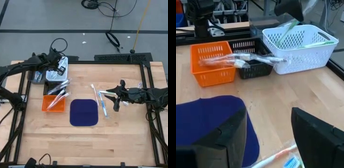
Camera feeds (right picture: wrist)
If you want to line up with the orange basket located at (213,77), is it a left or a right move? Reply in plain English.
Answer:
To center on the orange basket located at (213,77), the arm must translate left.
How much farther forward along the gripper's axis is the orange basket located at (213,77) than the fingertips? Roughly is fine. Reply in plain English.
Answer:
Depth-wise, along the approach, the orange basket located at (213,77) lies in front of the fingers by 0.28 m.
